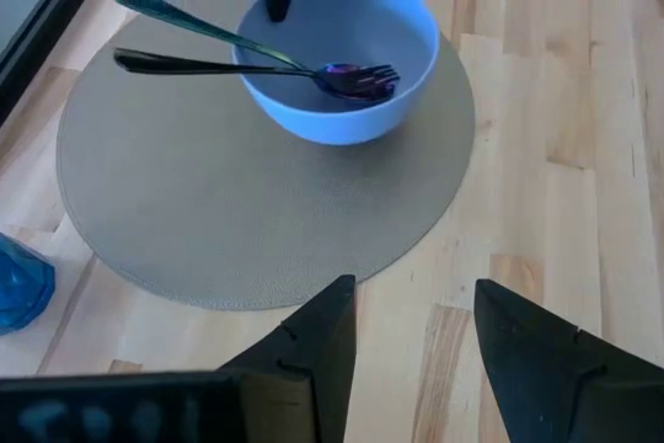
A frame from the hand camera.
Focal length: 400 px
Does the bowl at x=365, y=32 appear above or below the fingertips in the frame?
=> In the frame, the bowl at x=365, y=32 is above the fingertips.
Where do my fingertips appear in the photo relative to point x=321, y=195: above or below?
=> The fingertips appear below point x=321, y=195 in the photo.
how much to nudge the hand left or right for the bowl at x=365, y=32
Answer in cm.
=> Approximately 2.7 cm left.
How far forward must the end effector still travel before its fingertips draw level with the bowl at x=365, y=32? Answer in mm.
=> About 273 mm along the axis.
